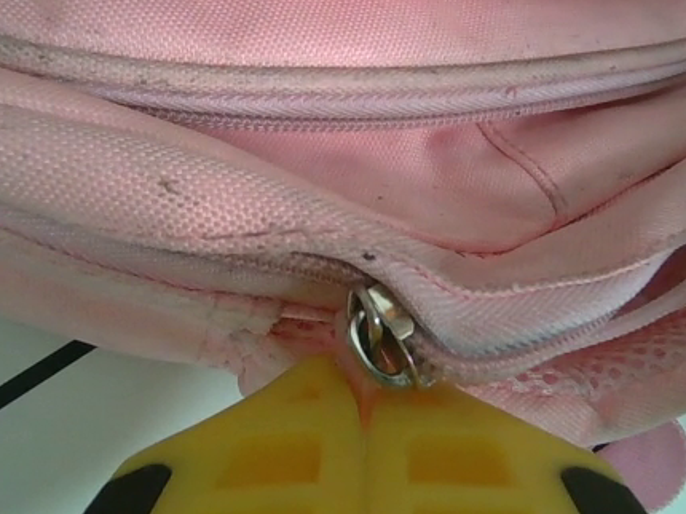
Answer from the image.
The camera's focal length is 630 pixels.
Moving the metal zip slider over to the bag near 217,58 requires a horizontal shift in the frame to the left.
Vertical direction in the photo, the metal zip slider to the bag near 217,58: up.
